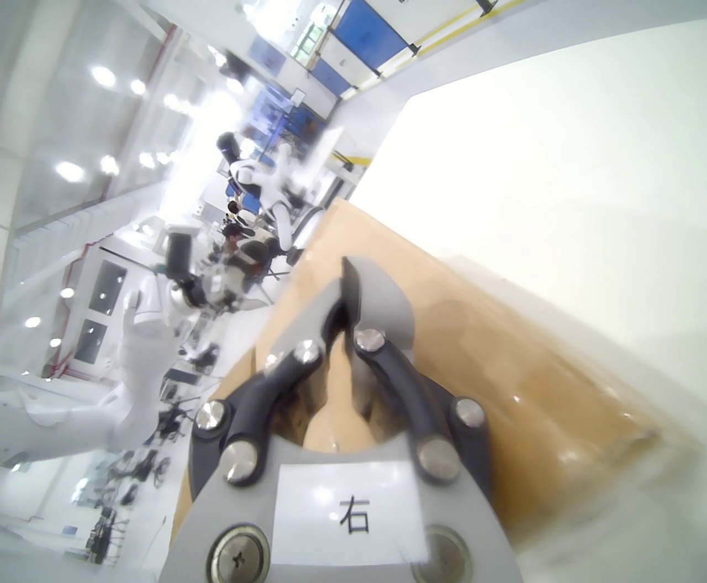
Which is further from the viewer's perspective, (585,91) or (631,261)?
(585,91)

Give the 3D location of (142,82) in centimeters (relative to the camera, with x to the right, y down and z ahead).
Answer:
(-395.9, -390.3, 481.0)

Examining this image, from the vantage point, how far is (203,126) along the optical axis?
17.815 ft

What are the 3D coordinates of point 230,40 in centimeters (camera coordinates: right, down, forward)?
(-217.7, -457.3, 470.7)

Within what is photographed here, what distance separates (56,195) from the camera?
4.46 metres

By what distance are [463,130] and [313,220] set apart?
2334 millimetres

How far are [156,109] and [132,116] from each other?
511 millimetres

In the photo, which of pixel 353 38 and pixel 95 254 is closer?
pixel 353 38

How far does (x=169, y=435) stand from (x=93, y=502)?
163.1 centimetres

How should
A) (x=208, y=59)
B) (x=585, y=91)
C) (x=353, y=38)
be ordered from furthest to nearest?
(x=208, y=59), (x=353, y=38), (x=585, y=91)

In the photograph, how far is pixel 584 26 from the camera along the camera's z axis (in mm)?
1253

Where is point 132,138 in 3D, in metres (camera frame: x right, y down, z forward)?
(-4.360, -2.965, 5.168)

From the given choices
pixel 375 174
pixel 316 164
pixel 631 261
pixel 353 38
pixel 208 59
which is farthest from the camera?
pixel 208 59

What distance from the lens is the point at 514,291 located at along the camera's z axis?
251 mm

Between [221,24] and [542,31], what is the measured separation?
5.60 m

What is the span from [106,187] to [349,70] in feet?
18.33

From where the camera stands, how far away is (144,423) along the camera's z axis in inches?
19.52

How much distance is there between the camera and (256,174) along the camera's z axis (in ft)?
7.39

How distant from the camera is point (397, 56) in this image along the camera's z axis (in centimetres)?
369.4

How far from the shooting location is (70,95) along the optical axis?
3731mm

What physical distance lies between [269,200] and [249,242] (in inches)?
88.91

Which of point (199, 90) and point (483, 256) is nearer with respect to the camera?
point (483, 256)

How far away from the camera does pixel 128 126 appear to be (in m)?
5.12
